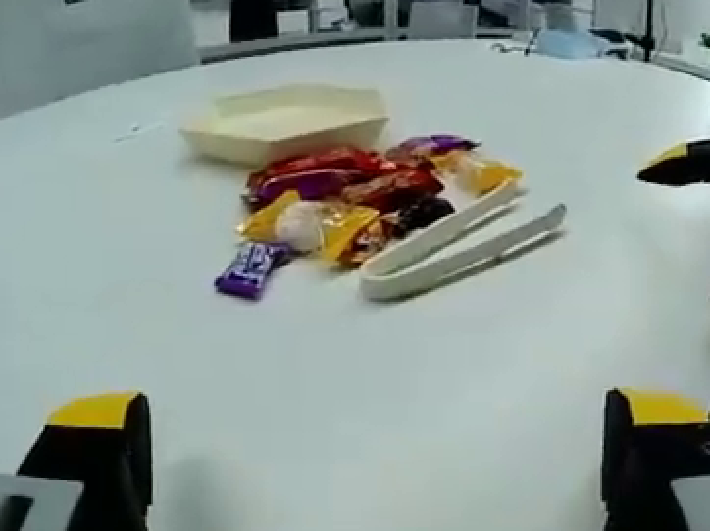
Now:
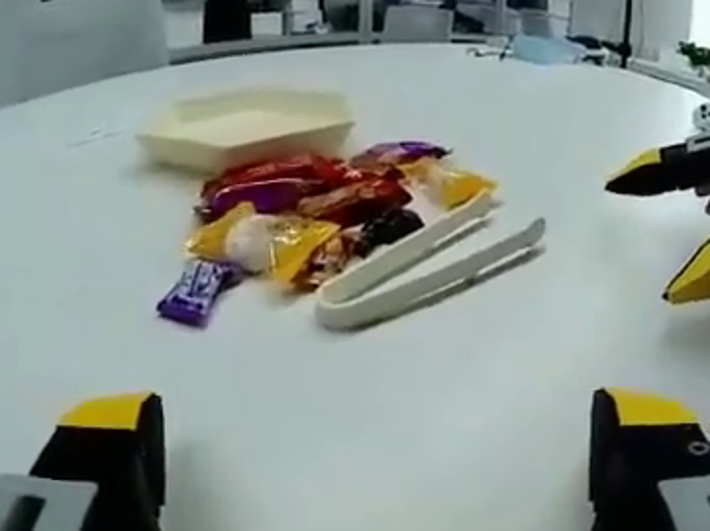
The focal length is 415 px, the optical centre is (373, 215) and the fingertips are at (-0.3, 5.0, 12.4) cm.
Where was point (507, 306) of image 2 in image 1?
[533, 283]
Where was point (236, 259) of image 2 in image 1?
[286, 240]
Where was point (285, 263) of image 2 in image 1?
[332, 243]
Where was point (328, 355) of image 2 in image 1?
[370, 325]
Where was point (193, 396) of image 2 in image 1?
[241, 371]
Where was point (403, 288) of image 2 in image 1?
[438, 264]
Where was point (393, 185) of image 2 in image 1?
[425, 175]
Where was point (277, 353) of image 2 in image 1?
[323, 325]
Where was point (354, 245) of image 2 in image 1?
[392, 228]
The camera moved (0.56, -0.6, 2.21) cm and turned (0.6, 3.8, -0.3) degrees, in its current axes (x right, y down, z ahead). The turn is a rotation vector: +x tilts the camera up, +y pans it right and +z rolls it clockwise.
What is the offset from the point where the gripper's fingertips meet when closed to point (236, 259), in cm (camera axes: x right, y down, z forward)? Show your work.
In image 1: (286, 240)
Lens distortion: too large to triangulate
Depth: about 20.2 cm
Right of the camera: about -7.0 cm
Down from the camera: about 2.2 cm
Offset = (right, down, depth) - fingertips = (-7.0, 2.2, 20.2) - (-0.3, 5.0, 12.4) = (-6.7, -2.8, 7.8) cm
Between the fingers? no
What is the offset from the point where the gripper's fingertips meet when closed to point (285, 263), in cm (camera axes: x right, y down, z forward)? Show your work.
In image 1: (332, 243)
Lens distortion: small
Corrected for the turn = (332, 243) rotated by (-0.6, -3.8, 0.3) degrees = (304, 247)
Shift in x = 304 - 285 = 19 px
Pixels from centre = 304 - 373 = -69 px
Depth = (focal length * move right - pixels from centre * move ahead) / shift = (415 * 0.56 - (-69) * 2.21) / 19 = (232.4 - (-152.49)) / 19 = 384.89 / 19 = 20.3 cm
Right of the camera = (x - centre x) * depth / focal length = (285 - 373) * 20.3 / 415 = -4.3 cm
Down from the camera = (y - centre y) * depth / focal length = (263 - 215) * 20.3 / 415 = 2.3 cm
Offset = (right, down, depth) - fingertips = (-4.3, 2.3, 20.3) - (-0.3, 5.0, 12.4) = (-4.0, -2.7, 7.9) cm
Between the fingers? no
